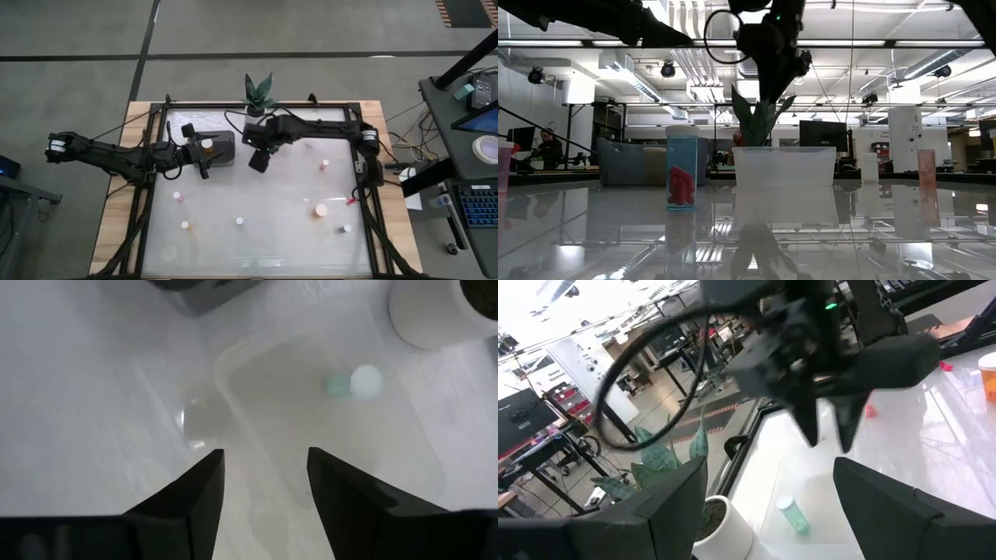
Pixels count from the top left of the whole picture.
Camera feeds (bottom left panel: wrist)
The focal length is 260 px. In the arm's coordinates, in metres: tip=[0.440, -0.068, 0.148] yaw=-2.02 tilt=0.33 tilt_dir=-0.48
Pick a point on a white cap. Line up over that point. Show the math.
White cap: at (354, 383)
Where the gripper would land: (257, 432)
Gap right in the image ≈ 0.074 m
Gap up in the image ≈ 0.043 m
Image right, in the arm's axes = (cos(yaw), sin(yaw)) = (cos(-2.02), sin(-2.02)) = (-0.434, -0.901)
Image up, in the arm's axes = (-sin(yaw), cos(yaw)) = (0.901, -0.434)
Move = gap right × image right + gap up × image up = 0.074 × (-0.434, -0.901) + 0.043 × (0.901, -0.434) = (0.007, -0.085) m
New position = tip + move = (0.440, -0.068) + (0.007, -0.085) = (0.447, -0.153) m
Distance to move = √(0.007² + (-0.085)²) = 0.085 m
Lined up to begin with (within 0.02 m)? 0.085 ≥ 0.02, so no
